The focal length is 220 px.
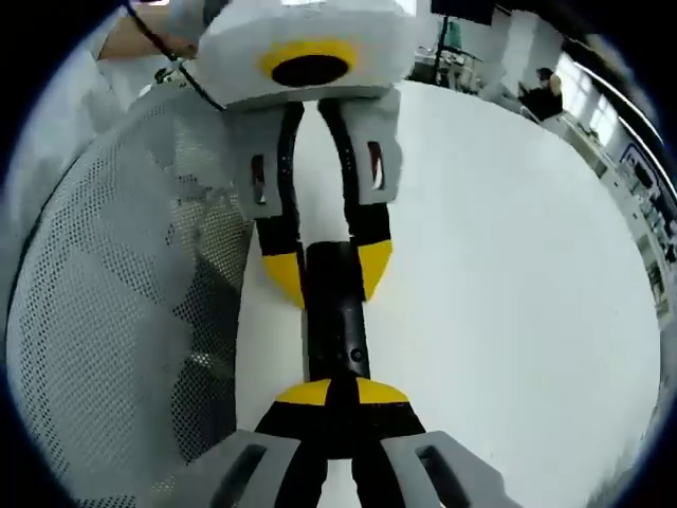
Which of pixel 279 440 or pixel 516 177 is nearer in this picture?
pixel 279 440

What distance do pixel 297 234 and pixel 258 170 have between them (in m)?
0.05

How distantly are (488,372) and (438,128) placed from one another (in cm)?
36.5

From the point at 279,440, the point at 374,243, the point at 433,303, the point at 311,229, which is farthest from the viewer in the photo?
the point at 311,229

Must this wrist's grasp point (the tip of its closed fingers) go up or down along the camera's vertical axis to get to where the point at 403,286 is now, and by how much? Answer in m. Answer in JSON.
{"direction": "up", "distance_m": 0.042}

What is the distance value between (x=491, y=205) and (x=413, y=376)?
21.2 cm

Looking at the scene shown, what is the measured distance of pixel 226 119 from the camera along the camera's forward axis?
87 mm

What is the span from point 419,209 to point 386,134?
0.399ft

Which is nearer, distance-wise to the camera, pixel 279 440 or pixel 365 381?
pixel 279 440

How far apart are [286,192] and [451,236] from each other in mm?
155

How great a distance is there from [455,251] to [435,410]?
0.449ft

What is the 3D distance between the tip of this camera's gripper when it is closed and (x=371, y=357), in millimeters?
24

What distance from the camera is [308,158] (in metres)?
0.25

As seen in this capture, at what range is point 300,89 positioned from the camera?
7.3 cm

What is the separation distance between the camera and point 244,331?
0.515 ft

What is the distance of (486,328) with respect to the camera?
15.1 cm

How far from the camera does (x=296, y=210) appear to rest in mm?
136

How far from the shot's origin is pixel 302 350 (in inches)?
5.92

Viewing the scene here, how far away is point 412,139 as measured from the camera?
10.77 inches

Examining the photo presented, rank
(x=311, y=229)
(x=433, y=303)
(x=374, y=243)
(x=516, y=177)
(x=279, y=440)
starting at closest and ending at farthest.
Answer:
(x=279, y=440) → (x=374, y=243) → (x=433, y=303) → (x=311, y=229) → (x=516, y=177)

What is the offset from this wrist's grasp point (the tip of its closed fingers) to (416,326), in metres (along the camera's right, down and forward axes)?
(0.046, -0.012, 0.029)

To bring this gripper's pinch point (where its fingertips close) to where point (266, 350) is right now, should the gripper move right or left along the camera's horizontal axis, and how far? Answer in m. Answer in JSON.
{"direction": "left", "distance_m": 0.065}

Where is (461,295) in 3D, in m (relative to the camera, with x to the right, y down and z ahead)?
(0.102, 0.022, 0.166)

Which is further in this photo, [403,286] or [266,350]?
[403,286]

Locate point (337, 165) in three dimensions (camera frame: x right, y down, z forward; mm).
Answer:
(-2, -120, 240)

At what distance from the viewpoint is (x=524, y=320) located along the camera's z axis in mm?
151

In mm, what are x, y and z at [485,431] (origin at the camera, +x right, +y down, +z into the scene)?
(114, 127, 111)
